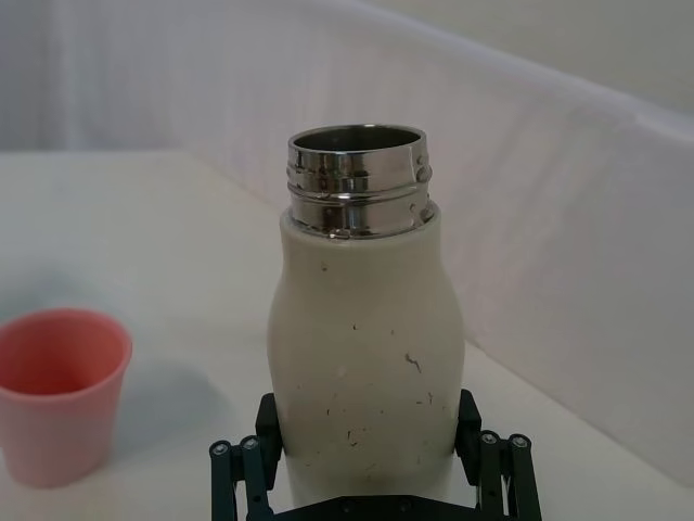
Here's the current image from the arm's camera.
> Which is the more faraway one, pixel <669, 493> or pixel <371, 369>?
pixel <669, 493>
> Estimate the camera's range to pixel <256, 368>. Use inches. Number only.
14.8
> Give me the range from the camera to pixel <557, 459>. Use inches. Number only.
15.4
